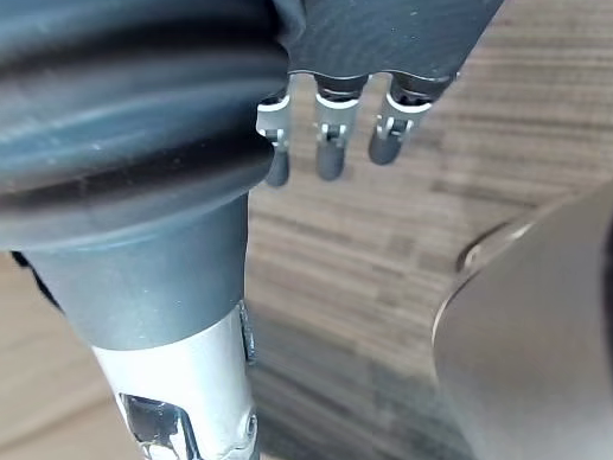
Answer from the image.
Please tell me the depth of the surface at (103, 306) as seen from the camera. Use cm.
Depth: 6.3 cm.
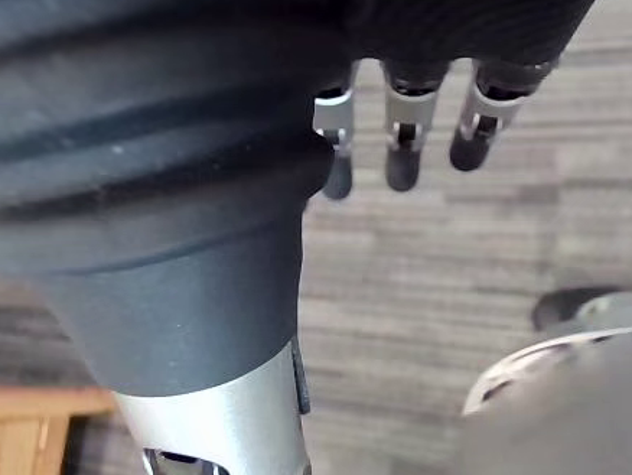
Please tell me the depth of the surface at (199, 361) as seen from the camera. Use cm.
Depth: 6.3 cm.
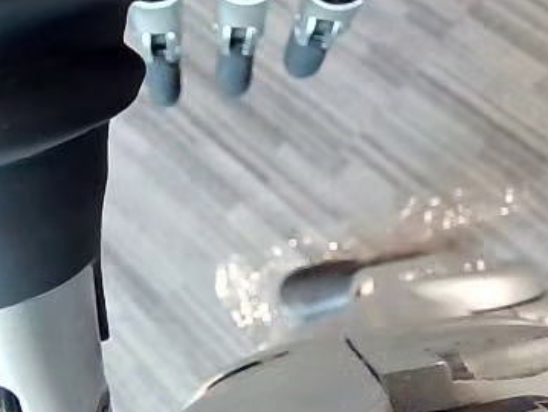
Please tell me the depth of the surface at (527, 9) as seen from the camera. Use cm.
Depth: 62.5 cm.
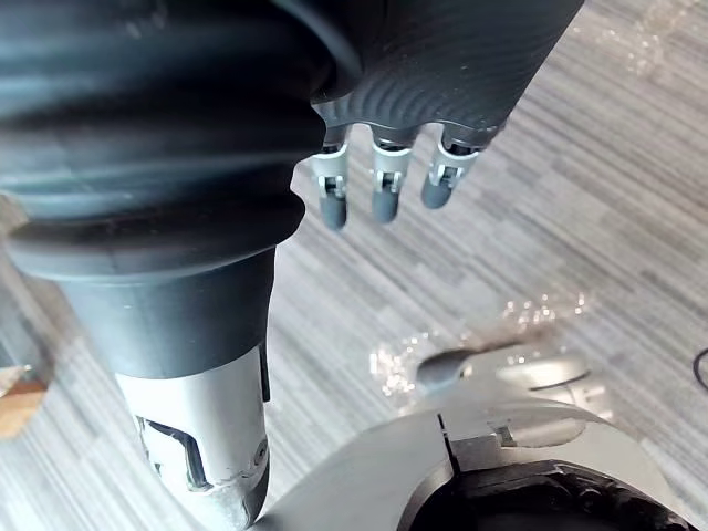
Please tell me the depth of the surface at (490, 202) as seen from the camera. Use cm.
Depth: 59.6 cm.
